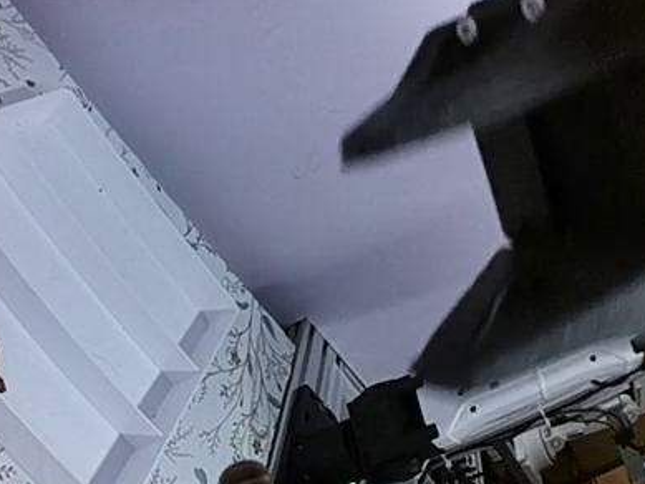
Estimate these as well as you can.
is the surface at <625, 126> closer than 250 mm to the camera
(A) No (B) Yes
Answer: B
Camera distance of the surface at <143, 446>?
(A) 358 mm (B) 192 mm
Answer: A
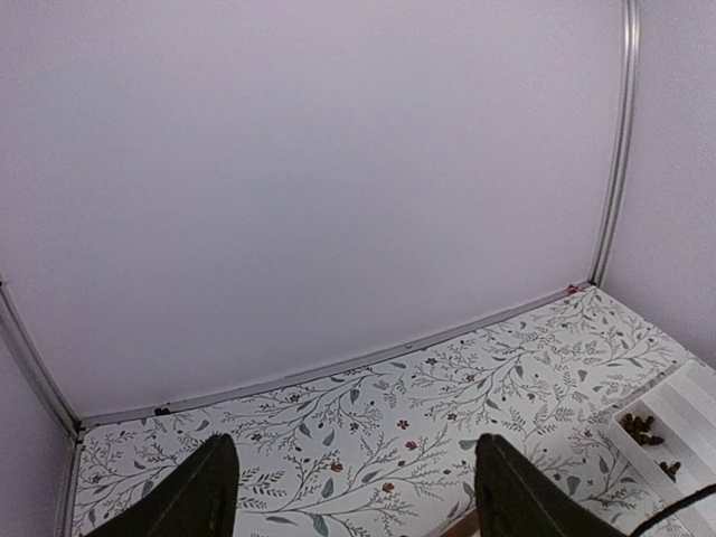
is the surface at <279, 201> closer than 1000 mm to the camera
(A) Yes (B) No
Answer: A
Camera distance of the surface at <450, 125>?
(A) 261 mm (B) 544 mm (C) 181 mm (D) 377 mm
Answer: B
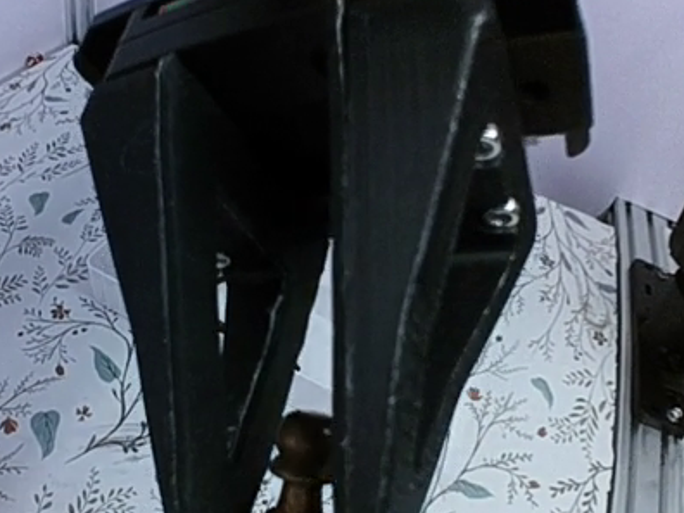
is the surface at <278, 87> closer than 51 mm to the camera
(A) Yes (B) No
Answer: B
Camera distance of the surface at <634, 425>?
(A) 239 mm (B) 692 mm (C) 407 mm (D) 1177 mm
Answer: C
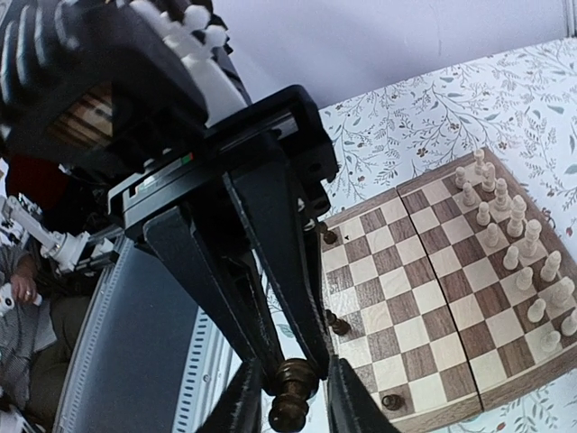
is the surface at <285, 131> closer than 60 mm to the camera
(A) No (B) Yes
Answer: A
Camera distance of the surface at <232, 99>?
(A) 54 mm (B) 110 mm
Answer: B
